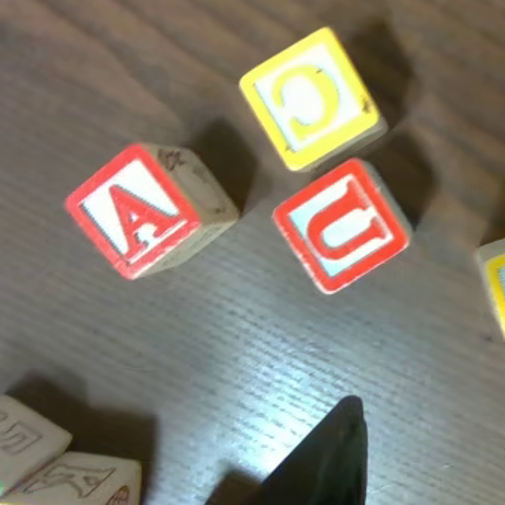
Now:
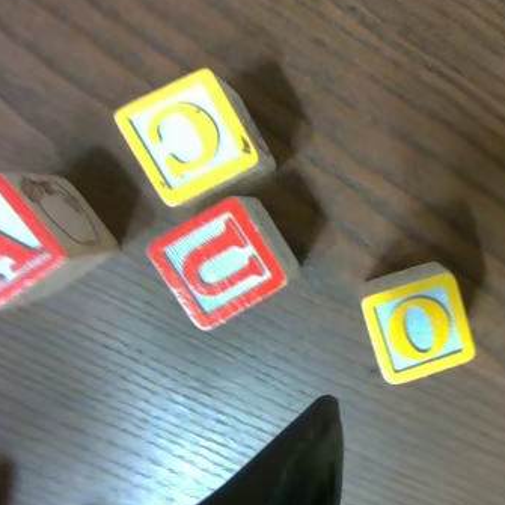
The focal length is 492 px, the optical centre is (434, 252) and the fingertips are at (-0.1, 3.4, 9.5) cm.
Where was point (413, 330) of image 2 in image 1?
out of view
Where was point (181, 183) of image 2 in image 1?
[303, 146]
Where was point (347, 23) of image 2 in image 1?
out of view
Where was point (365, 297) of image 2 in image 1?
[487, 260]
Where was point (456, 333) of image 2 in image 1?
out of view
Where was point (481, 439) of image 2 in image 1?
out of view
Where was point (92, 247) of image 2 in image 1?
[219, 215]
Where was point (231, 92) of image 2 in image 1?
[345, 53]
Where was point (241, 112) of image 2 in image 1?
[357, 72]
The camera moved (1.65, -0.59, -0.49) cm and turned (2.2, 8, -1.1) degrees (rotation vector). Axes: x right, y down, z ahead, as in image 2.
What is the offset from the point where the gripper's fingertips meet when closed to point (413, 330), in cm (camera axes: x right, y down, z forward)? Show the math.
In image 1: out of view, so can't triangulate
Depth ≈ 15.0 cm
Right of the camera = (x − centre x) × depth ÷ focal length = (413 − 434) × 15.0 ÷ 492 = -0.6 cm
Down from the camera = (y − centre y) × depth ÷ focal length = (330 − 252) × 15.0 ÷ 492 = 2.4 cm
From the fingertips = (right, down, depth) − fingertips = (-0.6, 2.4, 15.0) − (-0.1, 3.4, 9.5) = (-0.5, -1.0, 5.5) cm
Between the fingers? no
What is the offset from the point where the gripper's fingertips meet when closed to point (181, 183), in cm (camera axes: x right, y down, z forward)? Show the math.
In image 1: (303, 146)
Lens distortion: small
With the camera's turn undone = (303, 146) rotated by (-2.2, -8, 1.1) degrees = (229, 158)
Shift in x = 229 − 181 = 48 px
Pixels from centre = 229 − 434 = -205 px
Depth = (focal length × move right − pixels from centre × move ahead) ÷ shift = (492 × 1.65 − (-205) × (-0.49)) ÷ 48 = (811.8 − 100.45) ÷ 48 = 711.35 ÷ 48 = 14.8 cm
Right of the camera = (x − centre x) × depth ÷ focal length = (181 − 434) × 14.8 ÷ 492 = -7.6 cm
Down from the camera = (y − centre y) × depth ÷ focal length = (183 − 252) × 14.8 ÷ 492 = -2.1 cm
From the fingertips = (right, down, depth) − fingertips = (-7.6, -2.1, 14.8) − (-0.1, 3.4, 9.5) = (-7.5, -5.5, 5.3) cm
Between the fingers? no
